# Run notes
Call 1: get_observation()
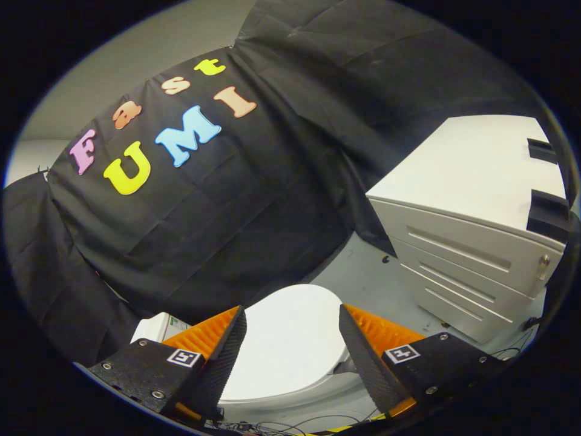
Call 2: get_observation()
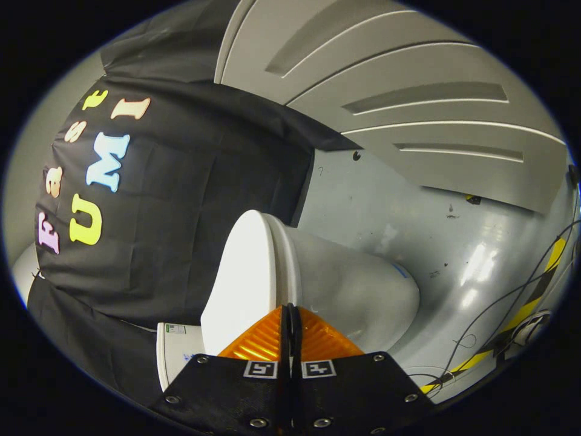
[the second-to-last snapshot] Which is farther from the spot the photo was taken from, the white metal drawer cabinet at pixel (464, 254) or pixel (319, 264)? Pixel (319, 264), by depth.
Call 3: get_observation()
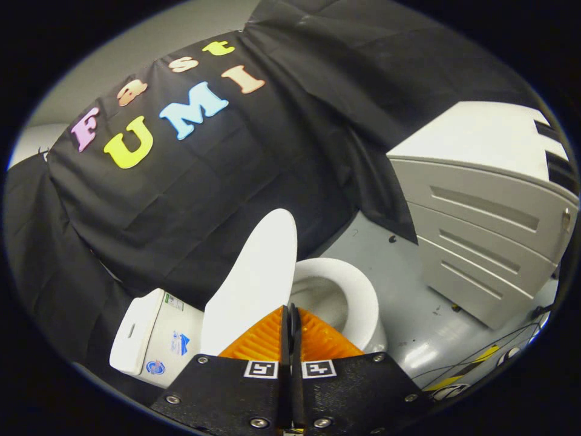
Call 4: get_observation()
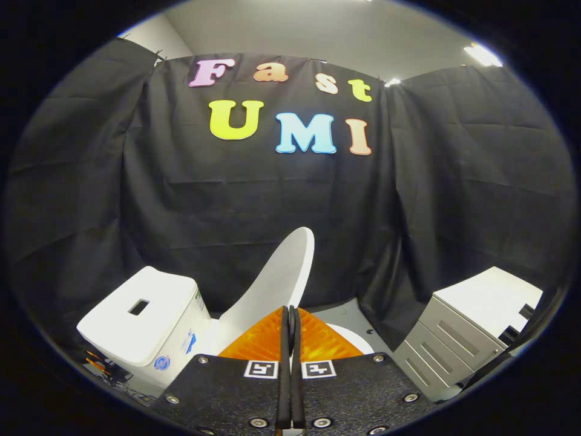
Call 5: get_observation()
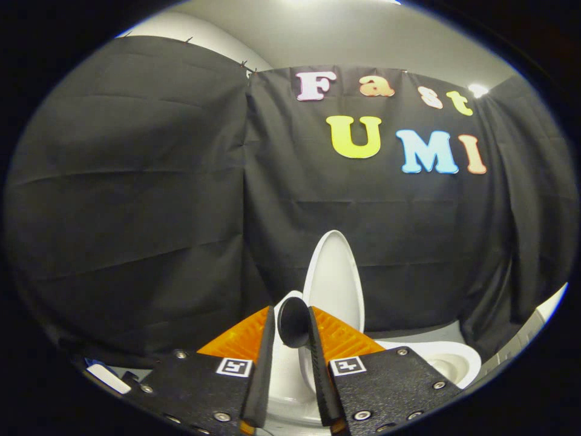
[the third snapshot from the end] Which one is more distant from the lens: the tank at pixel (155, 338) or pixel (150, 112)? My answer is pixel (150, 112).
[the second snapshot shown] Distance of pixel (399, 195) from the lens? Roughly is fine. Depth: 54 cm.
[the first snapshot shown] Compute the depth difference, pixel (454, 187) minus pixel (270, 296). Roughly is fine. About -31 cm.
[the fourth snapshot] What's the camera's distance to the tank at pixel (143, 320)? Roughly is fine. 26 cm.
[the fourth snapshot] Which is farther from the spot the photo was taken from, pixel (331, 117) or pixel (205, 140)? Farther: pixel (331, 117)
